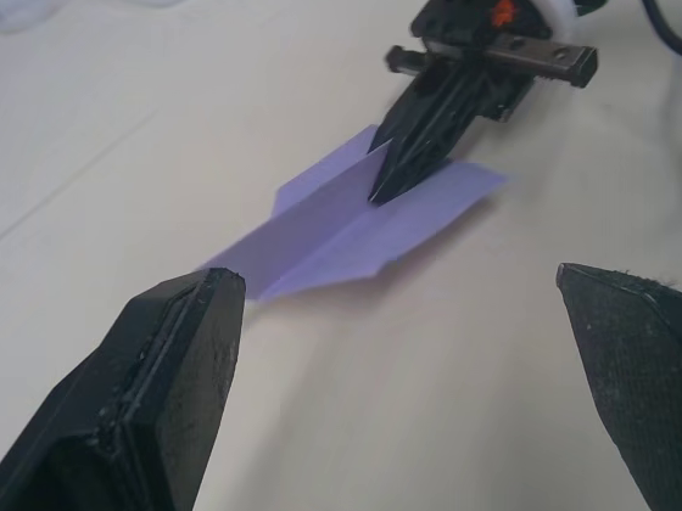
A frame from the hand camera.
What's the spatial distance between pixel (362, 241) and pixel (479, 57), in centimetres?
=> Straight-line distance, pixel (362, 241) to pixel (479, 57): 10 cm.
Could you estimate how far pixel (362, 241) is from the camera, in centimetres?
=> From the viewpoint of this photo, pixel (362, 241) is 22 cm away.
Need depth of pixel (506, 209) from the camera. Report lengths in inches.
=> Pixel (506, 209) appears at a camera distance of 9 in.
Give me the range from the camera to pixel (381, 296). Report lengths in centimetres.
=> In camera coordinates, pixel (381, 296) has a depth of 21 cm.
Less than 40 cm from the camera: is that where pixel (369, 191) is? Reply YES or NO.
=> YES.
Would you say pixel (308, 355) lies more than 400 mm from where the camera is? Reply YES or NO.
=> NO.
